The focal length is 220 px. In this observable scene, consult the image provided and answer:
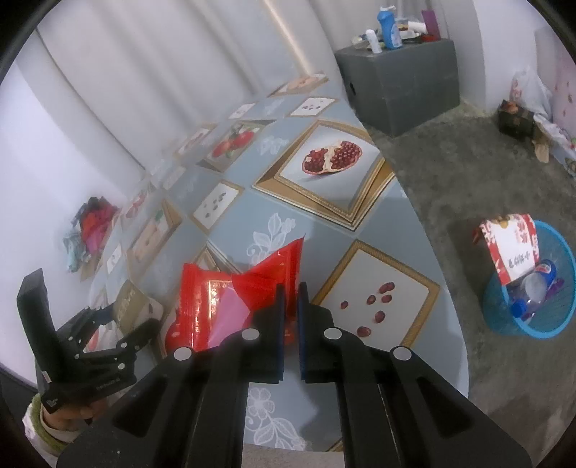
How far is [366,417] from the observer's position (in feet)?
0.14

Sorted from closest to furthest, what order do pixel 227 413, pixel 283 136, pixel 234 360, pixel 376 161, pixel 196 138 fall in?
1. pixel 227 413
2. pixel 234 360
3. pixel 376 161
4. pixel 283 136
5. pixel 196 138

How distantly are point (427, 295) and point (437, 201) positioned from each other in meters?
0.63

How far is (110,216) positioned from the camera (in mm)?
1021

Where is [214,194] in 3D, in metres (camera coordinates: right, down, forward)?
(-0.094, -0.055, 0.260)

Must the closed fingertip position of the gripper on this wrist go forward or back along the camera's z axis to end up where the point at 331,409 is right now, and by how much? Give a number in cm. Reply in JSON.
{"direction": "back", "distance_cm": 3.3}

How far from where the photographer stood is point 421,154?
2.291ft

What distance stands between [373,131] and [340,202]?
0.91 m

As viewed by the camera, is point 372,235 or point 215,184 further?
point 215,184

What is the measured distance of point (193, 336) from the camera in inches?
5.26

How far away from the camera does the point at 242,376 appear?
0.06 meters

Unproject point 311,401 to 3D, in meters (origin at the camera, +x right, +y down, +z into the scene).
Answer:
(0.012, 0.095, 0.103)

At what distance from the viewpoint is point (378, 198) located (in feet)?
0.51

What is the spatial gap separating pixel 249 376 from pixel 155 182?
495 mm

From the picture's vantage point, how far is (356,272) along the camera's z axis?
13.5 centimetres

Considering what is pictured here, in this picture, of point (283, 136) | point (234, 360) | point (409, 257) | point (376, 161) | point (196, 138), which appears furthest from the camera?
point (196, 138)

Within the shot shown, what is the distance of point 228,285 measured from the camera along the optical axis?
13.7cm

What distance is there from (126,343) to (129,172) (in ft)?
4.43

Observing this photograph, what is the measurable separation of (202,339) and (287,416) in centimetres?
7.7

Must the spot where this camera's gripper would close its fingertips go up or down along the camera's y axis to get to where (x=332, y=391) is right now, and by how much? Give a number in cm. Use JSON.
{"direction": "down", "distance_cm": 5.0}

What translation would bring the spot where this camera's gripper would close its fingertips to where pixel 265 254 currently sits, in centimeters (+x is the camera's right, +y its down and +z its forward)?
(-2.1, -2.4, 4.6)

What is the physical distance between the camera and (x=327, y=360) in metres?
0.07

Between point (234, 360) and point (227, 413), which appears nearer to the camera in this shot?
point (227, 413)

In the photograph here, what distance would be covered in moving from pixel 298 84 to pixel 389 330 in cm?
42.3

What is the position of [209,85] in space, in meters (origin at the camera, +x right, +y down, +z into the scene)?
(-0.384, -0.731, 0.816)

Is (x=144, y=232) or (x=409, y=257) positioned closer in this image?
(x=409, y=257)

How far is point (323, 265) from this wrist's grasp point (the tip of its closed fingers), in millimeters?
33
